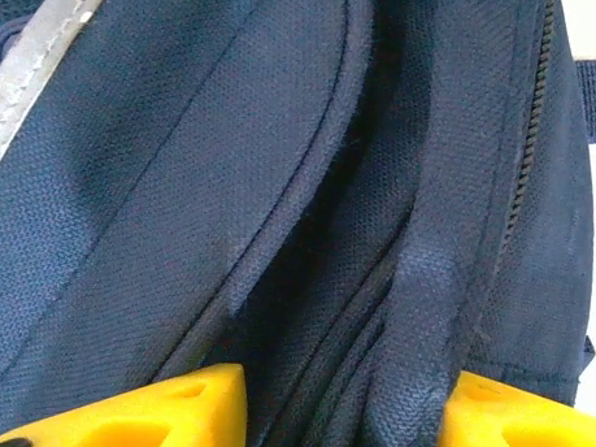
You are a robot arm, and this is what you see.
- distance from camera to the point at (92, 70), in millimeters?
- 101 millimeters.
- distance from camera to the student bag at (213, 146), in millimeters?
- 97 millimeters.
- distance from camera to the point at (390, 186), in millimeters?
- 89 millimeters.
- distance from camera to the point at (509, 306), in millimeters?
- 92 millimeters.
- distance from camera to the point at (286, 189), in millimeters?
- 88 millimeters.
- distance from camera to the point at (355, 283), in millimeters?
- 88 millimeters.
